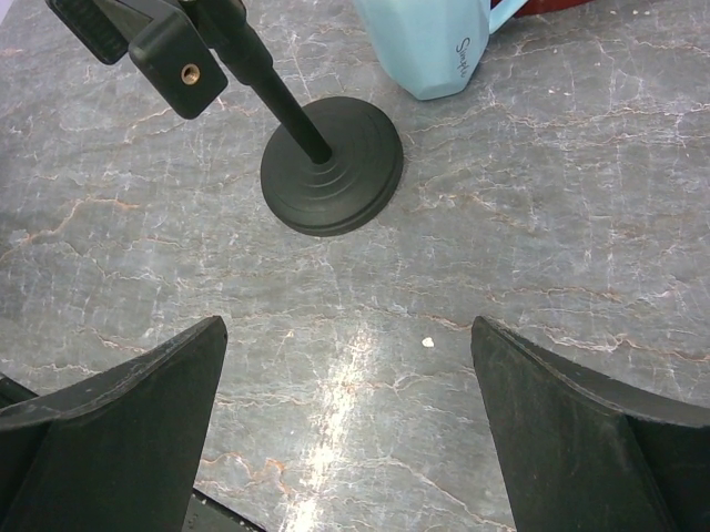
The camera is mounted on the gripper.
shallower of the point at (468, 121) and the point at (663, 326): point at (663, 326)
farther object (the point at (559, 37) | the point at (696, 387)): point at (559, 37)
measured depth of the point at (527, 257) (m): 0.27
the point at (527, 257)–the point at (663, 326) distance (m): 0.08
